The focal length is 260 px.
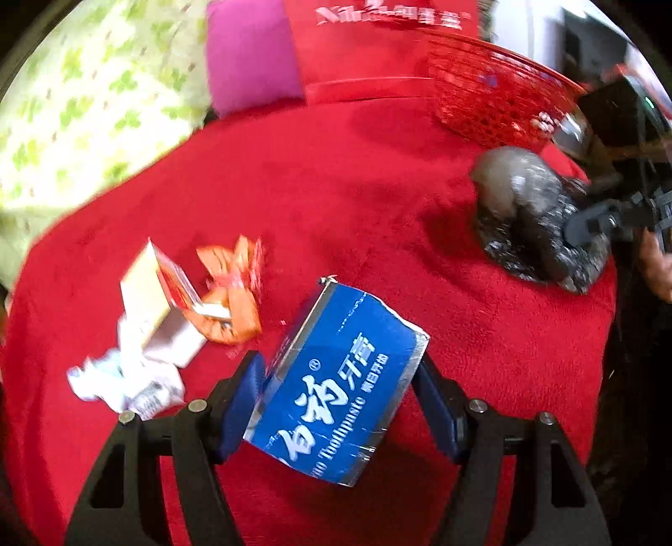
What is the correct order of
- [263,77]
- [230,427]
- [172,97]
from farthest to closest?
[172,97] → [263,77] → [230,427]

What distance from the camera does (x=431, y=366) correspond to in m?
0.10

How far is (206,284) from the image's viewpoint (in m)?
0.20

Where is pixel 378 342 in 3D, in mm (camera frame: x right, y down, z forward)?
(18, 22, 105)

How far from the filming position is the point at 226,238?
8.76 inches

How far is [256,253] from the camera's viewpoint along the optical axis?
167mm

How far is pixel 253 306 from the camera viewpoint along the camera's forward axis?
0.15 meters

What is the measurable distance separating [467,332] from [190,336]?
0.576 feet

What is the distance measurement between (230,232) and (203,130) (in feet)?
1.58

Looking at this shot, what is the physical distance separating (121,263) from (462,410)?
374 mm

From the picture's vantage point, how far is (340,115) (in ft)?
1.09

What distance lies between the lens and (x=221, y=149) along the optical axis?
1.139ft

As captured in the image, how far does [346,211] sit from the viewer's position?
0.21 meters

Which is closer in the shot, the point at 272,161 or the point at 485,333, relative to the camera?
the point at 485,333

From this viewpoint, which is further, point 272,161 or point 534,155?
point 272,161

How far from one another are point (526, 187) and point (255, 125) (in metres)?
0.44

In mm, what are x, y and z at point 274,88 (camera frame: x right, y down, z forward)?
(-127, -418, 410)

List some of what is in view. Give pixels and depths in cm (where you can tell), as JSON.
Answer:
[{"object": "pink cushion", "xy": [248, 54]}, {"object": "orange crumpled wrapper", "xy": [230, 290], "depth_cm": 15.3}, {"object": "red mesh basket", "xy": [491, 105]}, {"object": "crushed white paper wad", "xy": [122, 378], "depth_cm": 13.1}, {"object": "red plush cloth", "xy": [357, 201], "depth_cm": 21.8}, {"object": "flattened blue cardboard toothpaste box", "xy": [336, 378], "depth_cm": 10.0}]
